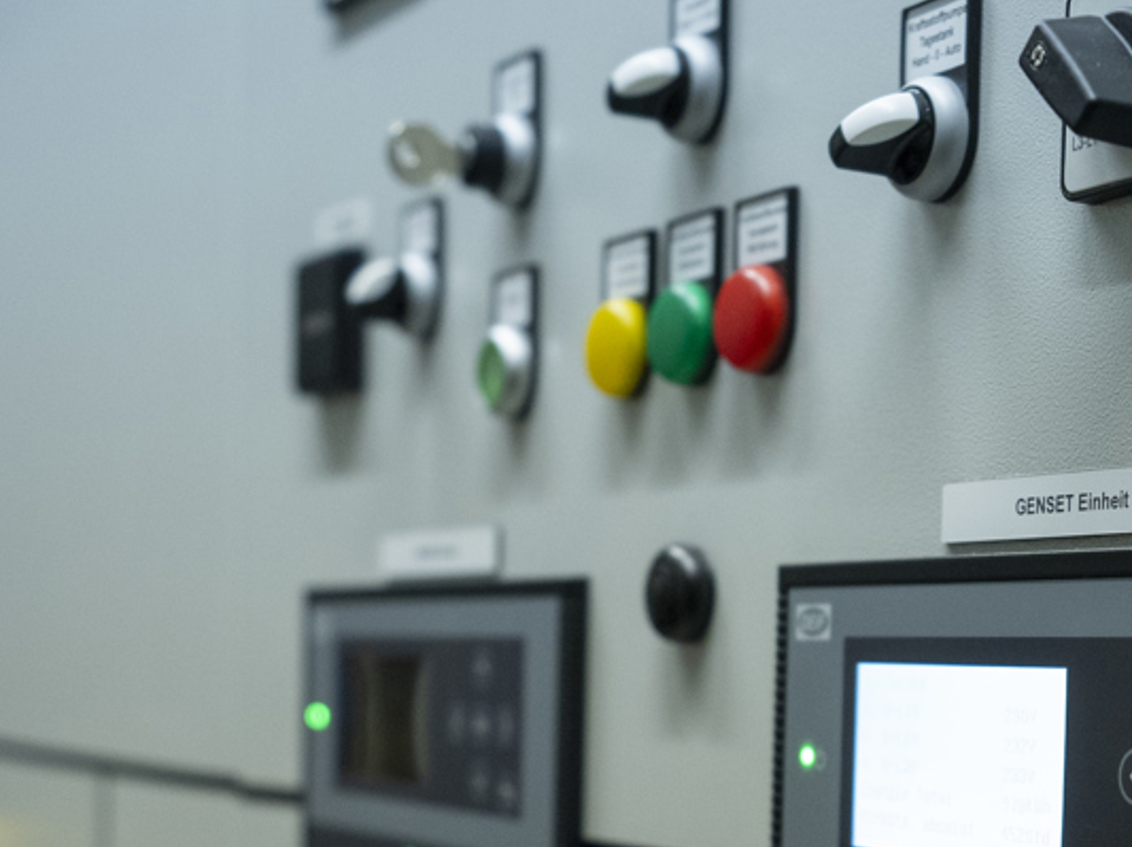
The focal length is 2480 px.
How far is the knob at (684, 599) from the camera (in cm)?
72.3
